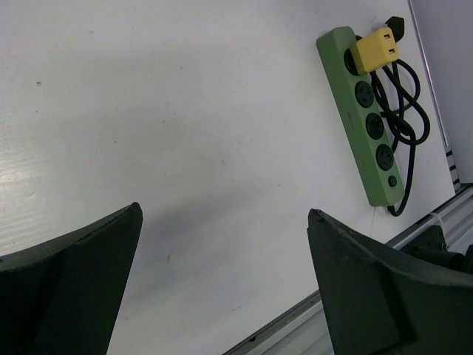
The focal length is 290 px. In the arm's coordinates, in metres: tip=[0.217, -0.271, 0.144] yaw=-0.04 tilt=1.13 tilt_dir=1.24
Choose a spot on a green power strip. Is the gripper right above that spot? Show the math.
Green power strip: pixel (366, 119)
Spot straight below the gripper: (153, 218)
Offset right in the picture ≈ 0.262 m
Offset up in the picture ≈ 0.136 m
Picture right, in the arm's axes = (cos(yaw), sin(yaw)) = (cos(-0.04), sin(-0.04)) = (0.999, -0.040)
Picture up, in the arm's axes = (-sin(yaw), cos(yaw)) = (0.040, 0.999)
Move = offset right × picture right + offset up × picture up = 0.262 × (0.999, -0.040) + 0.136 × (0.040, 0.999) = (0.267, 0.125) m
Goal = tip + move = (0.217, -0.271) + (0.267, 0.125) = (0.484, -0.146) m
Length of the move = √(0.267² + 0.125²) = 0.295 m
Lined up (within 0.02 m)? 0.295 ≥ 0.02, so no
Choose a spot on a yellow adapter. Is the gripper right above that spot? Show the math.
Yellow adapter: pixel (377, 48)
Spot straight below the gripper: (153, 218)
Offset right in the picture ≈ 0.231 m
Offset up in the picture ≈ 0.205 m
Picture right, in the arm's axes = (cos(yaw), sin(yaw)) = (cos(-0.04), sin(-0.04)) = (0.999, -0.040)
Picture up, in the arm's axes = (-sin(yaw), cos(yaw)) = (0.040, 0.999)
Move = offset right × picture right + offset up × picture up = 0.231 × (0.999, -0.040) + 0.205 × (0.040, 0.999) = (0.239, 0.196) m
Goal = tip + move = (0.217, -0.271) + (0.239, 0.196) = (0.456, -0.075) m
Length of the move = √(0.239² + 0.196²) = 0.309 m
Lined up (within 0.02 m)? 0.309 ≥ 0.02, so no
